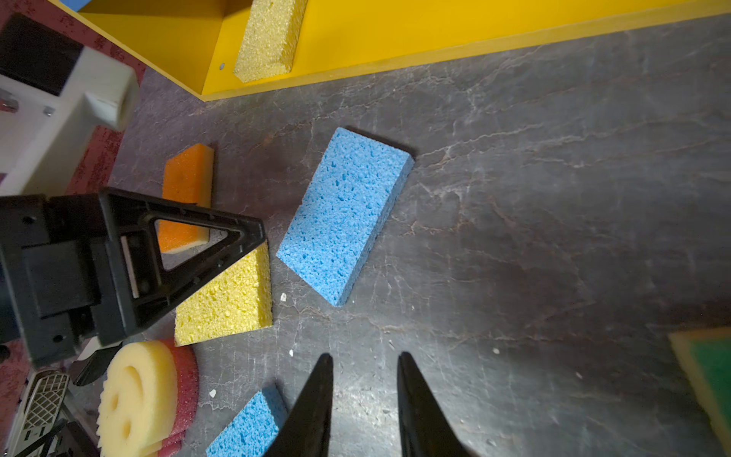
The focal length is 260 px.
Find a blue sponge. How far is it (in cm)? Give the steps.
Position in the image: (361, 173)
Endpoints: (308, 283), (377, 141)
Apparent size = √((377 - 308)² + (283 - 141)²) = 158 px
Actual size ≈ 11.9 cm
Depth = focal length · actual size / apparent size = 260 · 11.9 / 158 = 19.6 cm
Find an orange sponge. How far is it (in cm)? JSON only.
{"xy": [189, 168], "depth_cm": 30.8}
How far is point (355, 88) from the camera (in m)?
0.243
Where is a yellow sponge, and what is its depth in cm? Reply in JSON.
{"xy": [275, 16], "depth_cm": 27.8}
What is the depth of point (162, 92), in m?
0.437
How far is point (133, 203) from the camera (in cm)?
12.8
